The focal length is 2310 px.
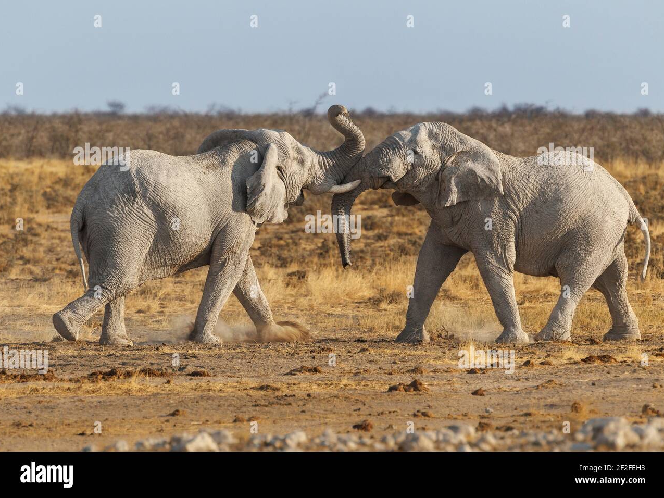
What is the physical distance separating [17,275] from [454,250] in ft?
47.8

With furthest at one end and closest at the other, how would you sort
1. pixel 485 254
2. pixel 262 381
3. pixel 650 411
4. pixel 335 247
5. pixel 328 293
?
pixel 335 247, pixel 328 293, pixel 485 254, pixel 262 381, pixel 650 411

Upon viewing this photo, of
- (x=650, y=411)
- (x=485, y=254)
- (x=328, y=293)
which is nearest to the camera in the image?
(x=650, y=411)

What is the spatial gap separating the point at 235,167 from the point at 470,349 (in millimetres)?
3625

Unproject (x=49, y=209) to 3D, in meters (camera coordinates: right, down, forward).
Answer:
(-6.86, -0.95, 55.97)

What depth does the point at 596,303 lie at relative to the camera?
3453 centimetres

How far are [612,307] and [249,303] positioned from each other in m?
4.65

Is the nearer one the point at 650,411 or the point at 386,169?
the point at 650,411

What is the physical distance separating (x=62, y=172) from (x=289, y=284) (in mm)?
30104

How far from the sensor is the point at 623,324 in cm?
2934

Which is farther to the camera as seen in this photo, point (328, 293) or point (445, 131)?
point (328, 293)

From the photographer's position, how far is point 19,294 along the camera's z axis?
3703cm

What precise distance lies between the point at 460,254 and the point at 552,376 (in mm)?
5759

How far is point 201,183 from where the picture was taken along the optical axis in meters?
26.7

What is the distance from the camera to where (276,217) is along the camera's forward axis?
1101 inches

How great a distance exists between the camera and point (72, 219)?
26.6 metres

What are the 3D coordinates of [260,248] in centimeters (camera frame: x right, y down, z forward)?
(-147, -2, 4744)

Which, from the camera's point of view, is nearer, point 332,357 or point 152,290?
point 332,357

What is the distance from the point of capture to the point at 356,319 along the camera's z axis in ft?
112

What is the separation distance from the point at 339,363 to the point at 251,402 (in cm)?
445

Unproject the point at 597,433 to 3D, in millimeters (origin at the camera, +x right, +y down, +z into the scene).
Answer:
(1865, 1295, 16218)

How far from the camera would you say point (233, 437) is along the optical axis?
17.3 metres

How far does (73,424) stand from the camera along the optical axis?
19266mm
